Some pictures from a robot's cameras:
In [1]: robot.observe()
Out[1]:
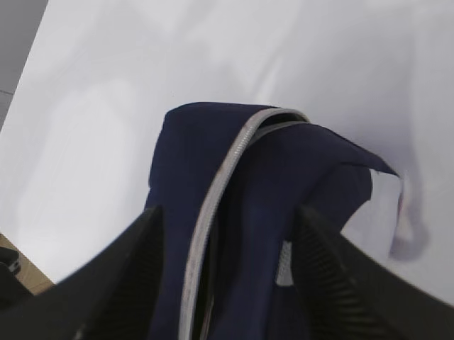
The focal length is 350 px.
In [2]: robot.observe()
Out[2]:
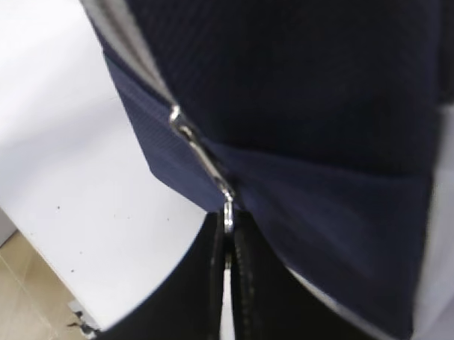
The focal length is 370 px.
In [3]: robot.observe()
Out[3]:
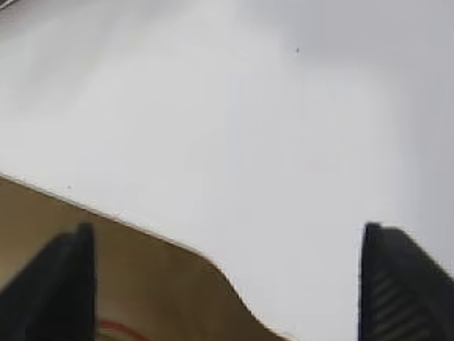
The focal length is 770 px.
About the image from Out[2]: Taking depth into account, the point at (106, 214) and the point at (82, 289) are 0.041m apart.
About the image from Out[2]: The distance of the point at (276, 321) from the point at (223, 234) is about 0.039m.
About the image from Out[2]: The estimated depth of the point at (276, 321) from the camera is 0.064m.
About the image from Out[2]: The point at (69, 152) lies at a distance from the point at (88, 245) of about 0.075m.
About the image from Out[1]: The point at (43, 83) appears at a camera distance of 0.648m.
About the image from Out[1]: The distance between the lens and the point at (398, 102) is 0.350m.
